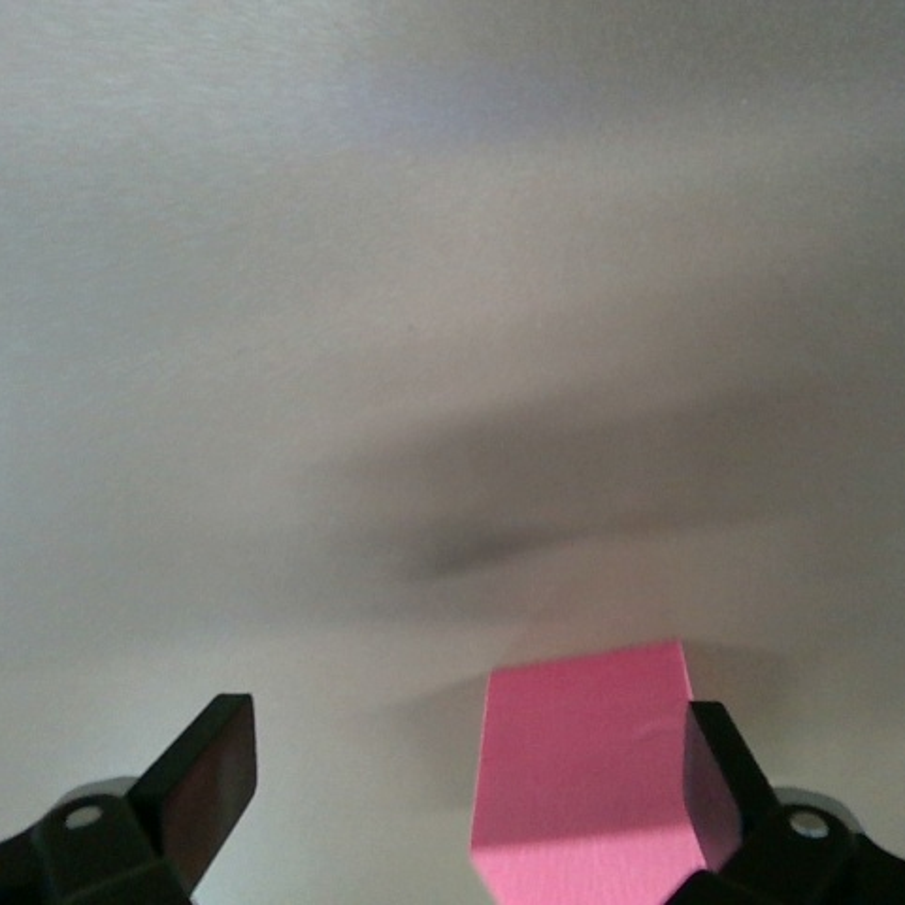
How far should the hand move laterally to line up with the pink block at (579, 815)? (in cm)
Estimate: 2.5 cm to the right.
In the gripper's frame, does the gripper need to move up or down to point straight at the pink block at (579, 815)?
It's down.
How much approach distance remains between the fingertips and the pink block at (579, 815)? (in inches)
Close to 0.3 in.
